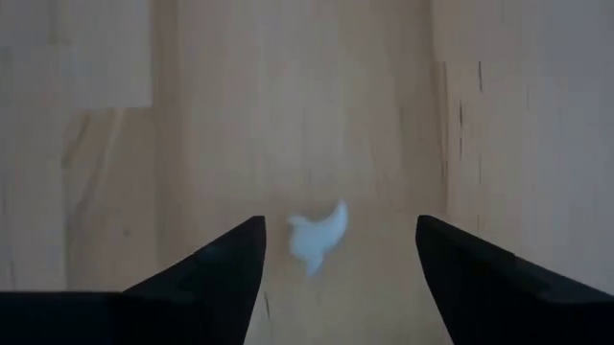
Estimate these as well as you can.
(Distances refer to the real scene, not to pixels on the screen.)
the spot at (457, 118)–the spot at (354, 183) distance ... 58 mm
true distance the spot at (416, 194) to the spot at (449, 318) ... 69 mm
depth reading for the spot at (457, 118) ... 148 mm
